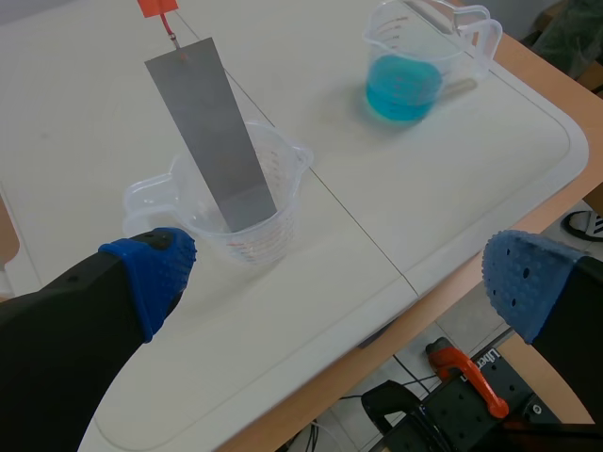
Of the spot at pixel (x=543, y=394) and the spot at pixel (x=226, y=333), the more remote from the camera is the spot at pixel (x=543, y=394).
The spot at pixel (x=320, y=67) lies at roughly 423 millimeters from the camera.
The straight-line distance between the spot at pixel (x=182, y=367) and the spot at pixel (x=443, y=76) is 340 millimeters.
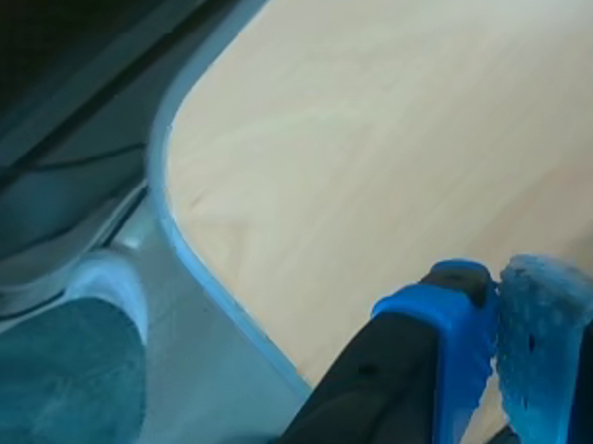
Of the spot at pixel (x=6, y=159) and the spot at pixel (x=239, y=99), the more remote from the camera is the spot at pixel (x=6, y=159).
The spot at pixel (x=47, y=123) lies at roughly 507 millimeters from the camera.
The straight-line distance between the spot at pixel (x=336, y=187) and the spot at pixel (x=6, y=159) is 309 millimeters.
